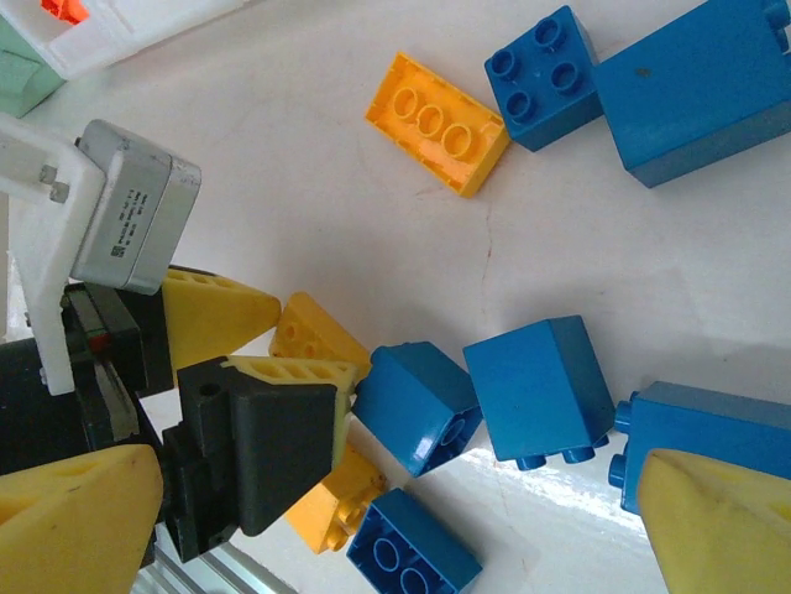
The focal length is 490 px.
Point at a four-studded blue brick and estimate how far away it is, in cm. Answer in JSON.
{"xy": [541, 73], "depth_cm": 15.6}
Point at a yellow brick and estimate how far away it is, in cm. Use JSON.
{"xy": [328, 514], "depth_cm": 20.4}
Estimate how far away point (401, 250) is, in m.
0.217
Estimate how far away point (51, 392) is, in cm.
14.2
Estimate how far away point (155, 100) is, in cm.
36.0
